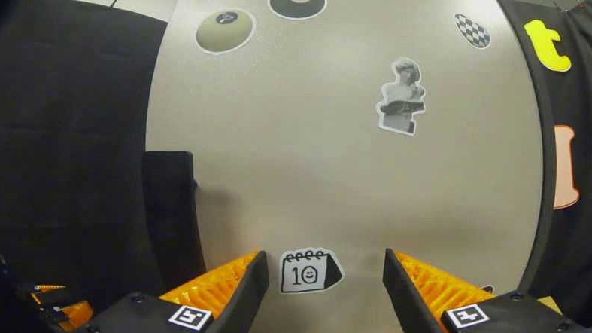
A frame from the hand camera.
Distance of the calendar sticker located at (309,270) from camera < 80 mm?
nope

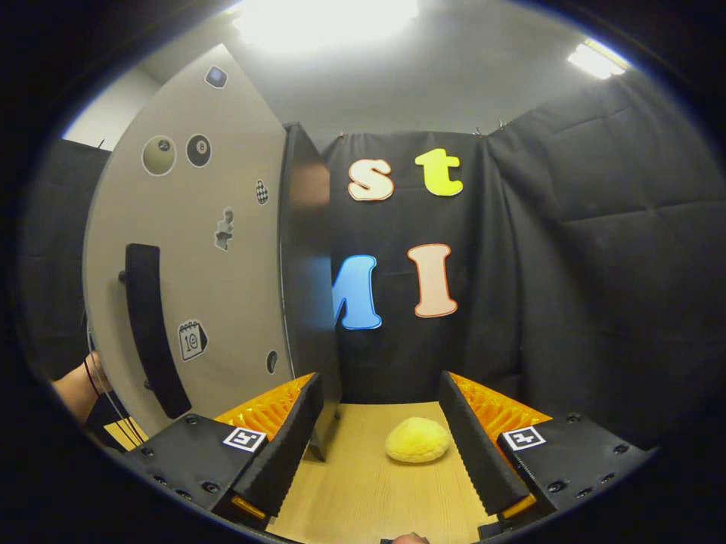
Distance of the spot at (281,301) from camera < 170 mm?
nope

